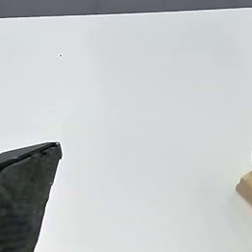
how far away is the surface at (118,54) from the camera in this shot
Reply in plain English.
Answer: From the viewpoint of this photo, the surface at (118,54) is 395 millimetres away.
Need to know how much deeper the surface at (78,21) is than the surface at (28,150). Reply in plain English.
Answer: The depth offset of the surface at (78,21) relative to the surface at (28,150) is 375 millimetres.
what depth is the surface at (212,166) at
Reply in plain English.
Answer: The surface at (212,166) appears at a camera distance of 256 millimetres.
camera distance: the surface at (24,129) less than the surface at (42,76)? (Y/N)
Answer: Y
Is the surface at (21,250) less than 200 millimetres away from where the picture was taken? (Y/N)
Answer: Y
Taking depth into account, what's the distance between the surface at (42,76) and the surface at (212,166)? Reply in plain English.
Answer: Straight-line distance, the surface at (42,76) to the surface at (212,166): 239 millimetres.
